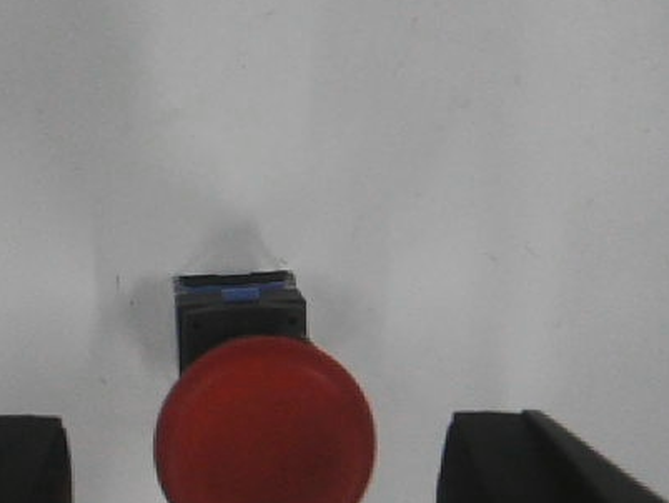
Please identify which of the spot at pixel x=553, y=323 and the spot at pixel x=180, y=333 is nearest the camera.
the spot at pixel x=180, y=333

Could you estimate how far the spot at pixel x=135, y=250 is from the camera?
roughly 21 cm

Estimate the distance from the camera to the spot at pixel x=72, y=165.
roughly 20 cm

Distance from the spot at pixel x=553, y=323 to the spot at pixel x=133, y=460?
roughly 12 cm

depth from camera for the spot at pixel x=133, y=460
roughly 21 cm

